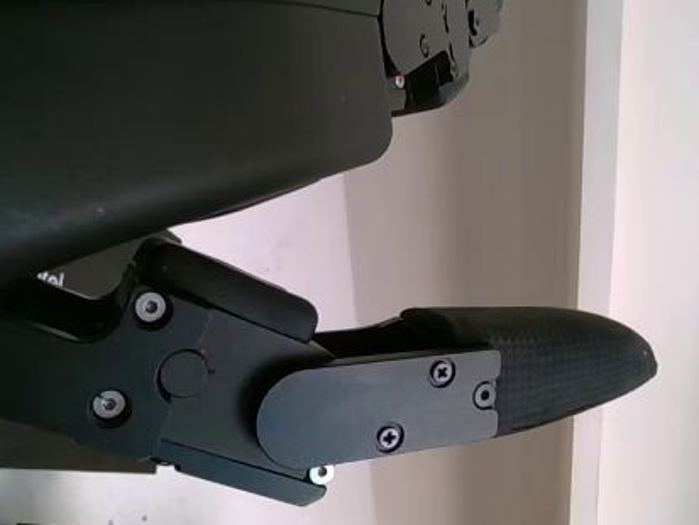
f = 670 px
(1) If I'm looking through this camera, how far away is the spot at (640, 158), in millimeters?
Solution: 552
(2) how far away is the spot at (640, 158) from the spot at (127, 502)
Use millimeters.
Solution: 472
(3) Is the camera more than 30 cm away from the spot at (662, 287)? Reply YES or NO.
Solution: YES
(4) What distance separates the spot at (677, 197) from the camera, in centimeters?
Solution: 55.8
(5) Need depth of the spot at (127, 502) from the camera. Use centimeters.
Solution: 27.1
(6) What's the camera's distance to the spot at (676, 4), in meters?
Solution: 0.519
